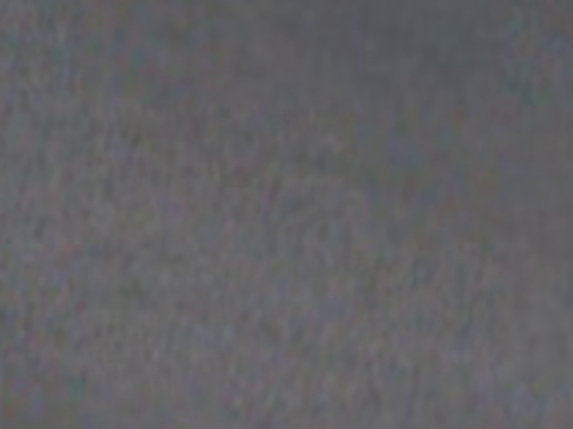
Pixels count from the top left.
Tell me how far into the scene the spot at pixel [168, 258] sits, measured from the camera. Report lengths in inches.
12.3
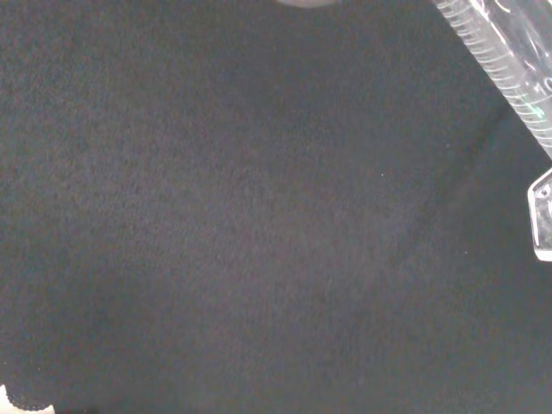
Tell me how far into the scene the spot at pixel [203, 141] sits, measured from the camera. Report lengths in inches.
11.6
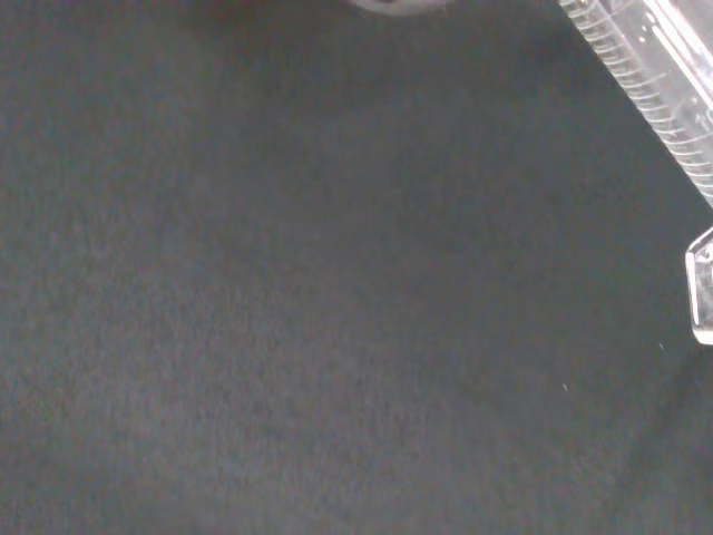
Tell me how far into the scene the spot at pixel [146, 255] sits, measured from the camera. Report lengths in inches.
11.7
